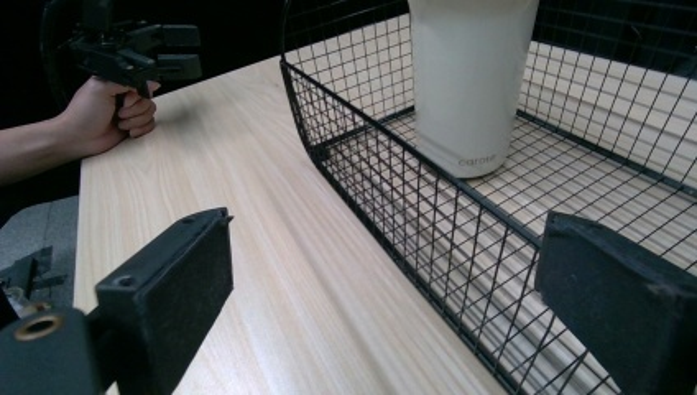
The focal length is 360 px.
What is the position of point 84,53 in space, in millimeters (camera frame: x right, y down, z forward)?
(-272, -149, 367)

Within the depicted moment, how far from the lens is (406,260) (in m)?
0.249

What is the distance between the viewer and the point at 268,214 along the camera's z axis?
0.306 metres

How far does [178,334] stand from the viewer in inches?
2.75

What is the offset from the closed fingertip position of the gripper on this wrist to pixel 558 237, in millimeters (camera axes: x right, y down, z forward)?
(42, 3, -26)

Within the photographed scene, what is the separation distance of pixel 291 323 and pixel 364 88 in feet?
1.141

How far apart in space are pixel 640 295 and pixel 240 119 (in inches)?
17.57

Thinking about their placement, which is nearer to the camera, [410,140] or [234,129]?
[410,140]

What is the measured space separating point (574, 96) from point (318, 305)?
1.134 feet

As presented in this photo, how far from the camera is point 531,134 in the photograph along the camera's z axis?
1.107ft

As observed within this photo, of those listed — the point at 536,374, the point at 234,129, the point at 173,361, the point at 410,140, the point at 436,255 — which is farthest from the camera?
the point at 234,129

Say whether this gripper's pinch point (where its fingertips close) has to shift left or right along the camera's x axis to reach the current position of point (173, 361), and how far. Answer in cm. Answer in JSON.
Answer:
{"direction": "left", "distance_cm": 4.3}

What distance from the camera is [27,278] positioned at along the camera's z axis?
112.8cm

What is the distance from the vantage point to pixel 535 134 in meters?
0.336

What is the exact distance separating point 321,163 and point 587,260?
27.0cm

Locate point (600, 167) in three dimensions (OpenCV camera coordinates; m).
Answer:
(0.208, -0.025, 0.291)

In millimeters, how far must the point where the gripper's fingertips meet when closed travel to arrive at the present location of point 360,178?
213

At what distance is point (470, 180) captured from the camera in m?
0.300

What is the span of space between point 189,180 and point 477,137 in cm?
27.6

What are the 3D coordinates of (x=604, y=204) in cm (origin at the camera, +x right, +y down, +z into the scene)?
(18.7, 0.6, 25.9)

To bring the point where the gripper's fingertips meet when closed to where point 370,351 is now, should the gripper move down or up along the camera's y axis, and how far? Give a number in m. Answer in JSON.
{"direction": "down", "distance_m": 0.082}

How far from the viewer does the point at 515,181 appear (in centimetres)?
29.2

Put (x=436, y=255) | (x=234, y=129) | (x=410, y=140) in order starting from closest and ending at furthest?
(x=436, y=255) < (x=410, y=140) < (x=234, y=129)

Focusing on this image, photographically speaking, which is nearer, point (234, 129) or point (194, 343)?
point (194, 343)

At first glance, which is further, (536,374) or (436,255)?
(436,255)

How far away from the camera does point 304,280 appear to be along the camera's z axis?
0.818ft
